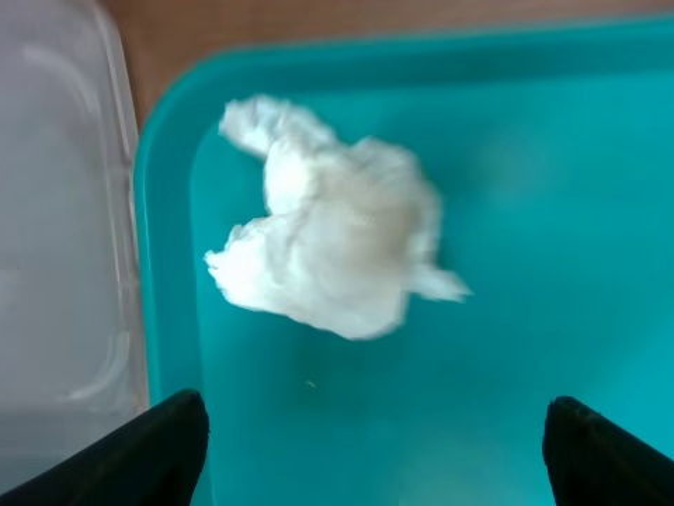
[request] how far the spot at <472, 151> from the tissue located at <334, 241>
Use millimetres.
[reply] 66 millimetres
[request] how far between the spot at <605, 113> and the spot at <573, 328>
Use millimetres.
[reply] 83 millimetres
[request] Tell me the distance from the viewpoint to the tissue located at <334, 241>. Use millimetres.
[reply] 159 millimetres
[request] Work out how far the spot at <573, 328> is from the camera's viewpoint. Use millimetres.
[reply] 171 millimetres
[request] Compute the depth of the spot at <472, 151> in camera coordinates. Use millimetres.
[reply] 174 millimetres
